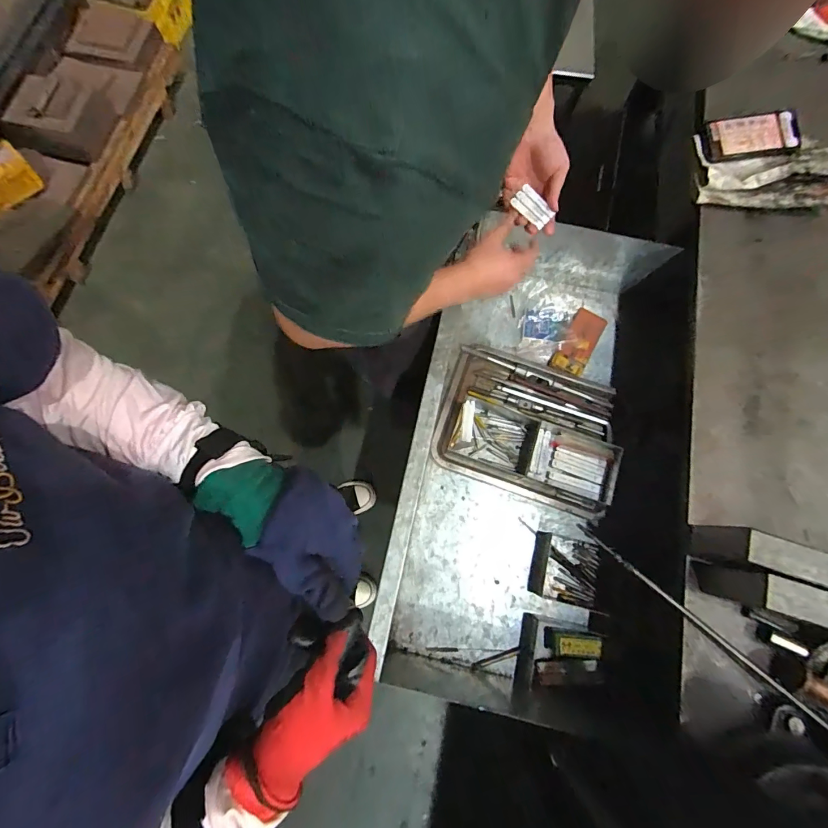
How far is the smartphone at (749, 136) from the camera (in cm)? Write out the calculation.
Opposite edges: (700, 144), (799, 130)
Physical span parallel to the image plane ≈ 17.0 cm
Span in the image = √((799 - 700)² + (144 - 130)²) = 100 px
Focal length ≈ 410 px
Distance = focal length · physical span / span in the image = 410 · 17.0 / 100 = 69.7 cm
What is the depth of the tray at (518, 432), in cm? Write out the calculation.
Opposite edges: (441, 403), (619, 464)
Physical span parallel to the image plane ≈ 35.9 cm
Span in the image = √((619 - 441)² + (464 - 403)²) = 188 px
Distance = focal length · physical span / span in the image = 410 · 35.9 / 188 = 78.3 cm
